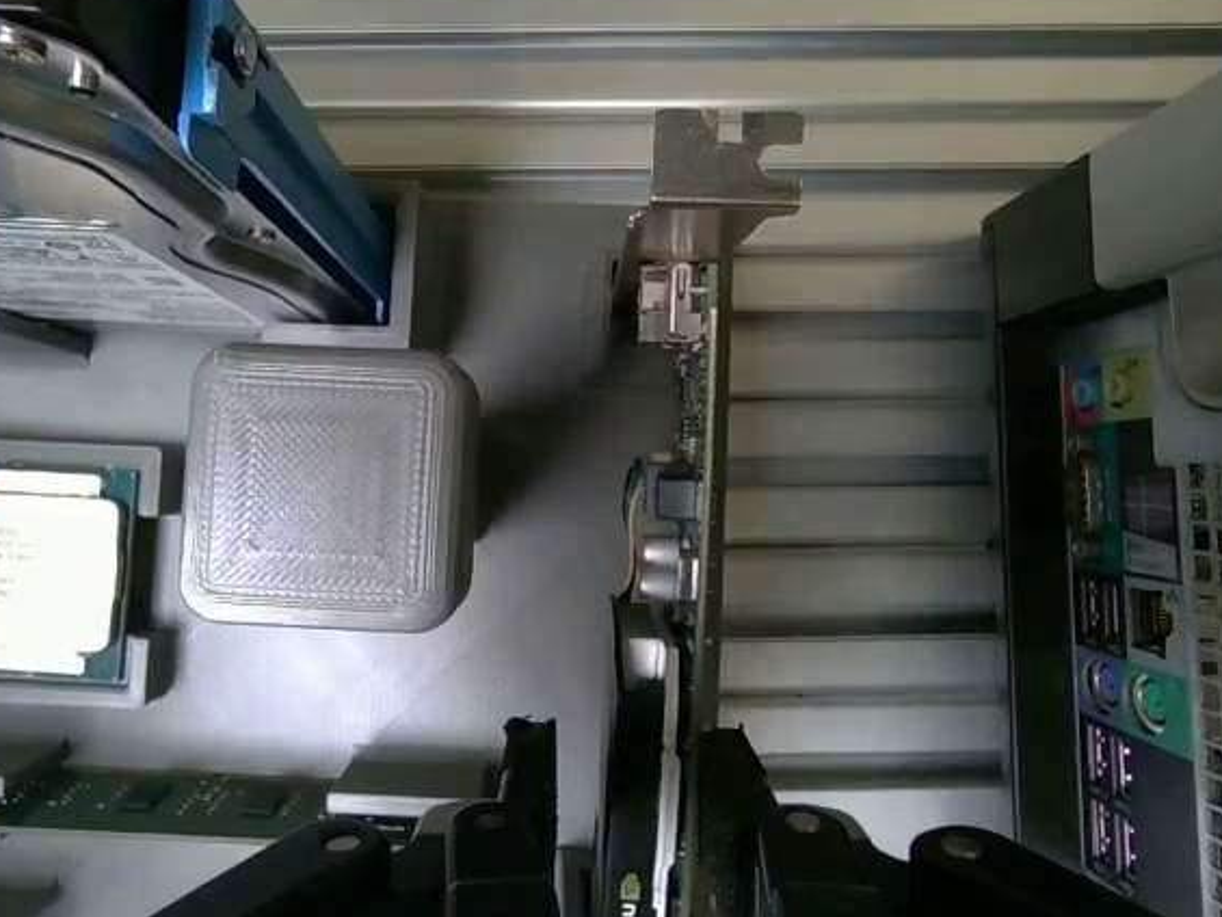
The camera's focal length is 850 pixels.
width of the ribbed gray block in scene: 2.9 cm
which farther the tray vs the silver drive: the tray
farther from viewpoint the memory stick vs the ribbed gray block: the memory stick
sensor-to-cpu distance: 20.8 cm
